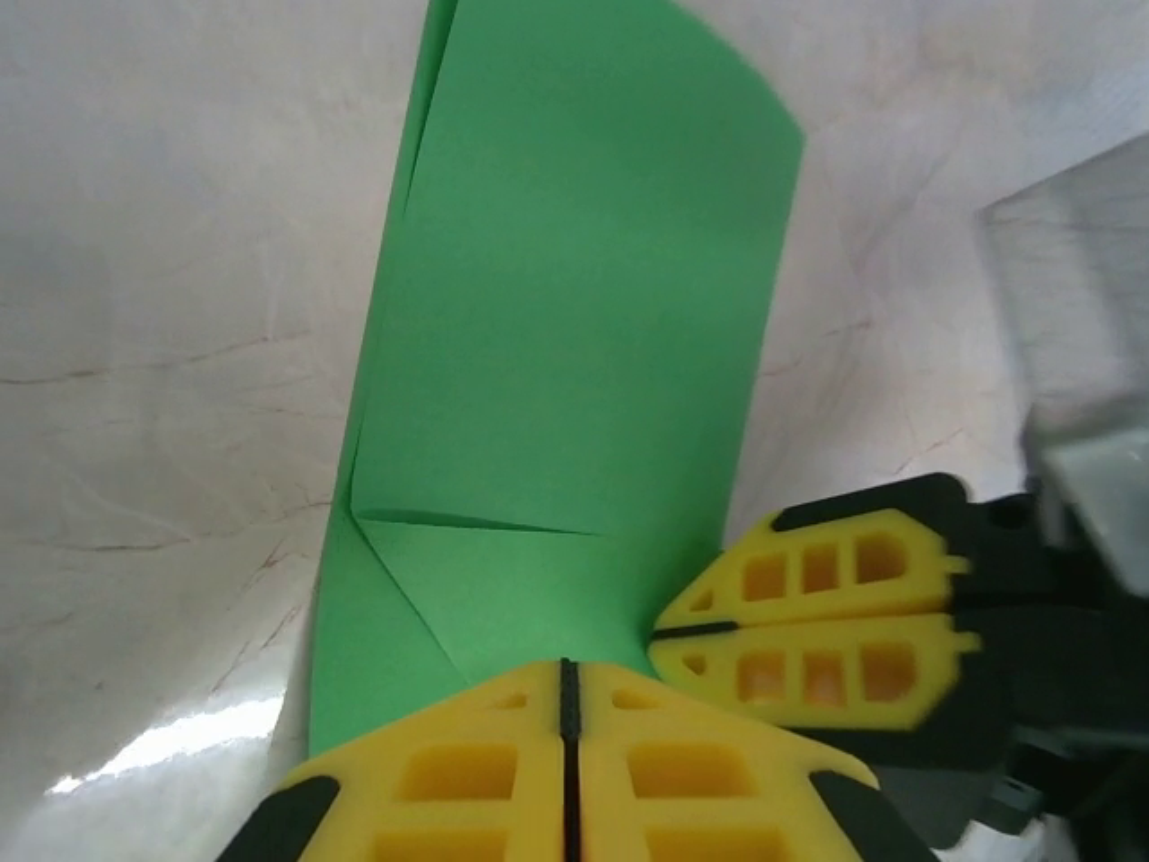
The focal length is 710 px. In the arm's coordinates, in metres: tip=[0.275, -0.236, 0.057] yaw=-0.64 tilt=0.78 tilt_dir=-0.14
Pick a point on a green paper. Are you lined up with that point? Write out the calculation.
Green paper: at (596, 171)
Going straight down, the gripper lands at: (421, 618)
Offset right in the picture ≈ 0.038 m
Offset up in the picture ≈ 0.079 m
Picture right, in the arm's axes = (cos(yaw), sin(yaw)) = (cos(-0.64), sin(-0.64)) = (0.802, -0.597)
Picture up, in the arm's axes = (-sin(yaw), cos(yaw)) = (0.597, 0.802)
Move = offset right × picture right + offset up × picture up = 0.038 × (0.802, -0.597) + 0.079 × (0.597, 0.802) = (0.078, 0.041) m
Target = tip + move = (0.275, -0.236) + (0.078, 0.041) = (0.353, -0.195) m
Distance to move = √(0.078² + 0.041²) = 0.088 m
Lined up (within 0.02 m)? 0.088 ≥ 0.02, so no
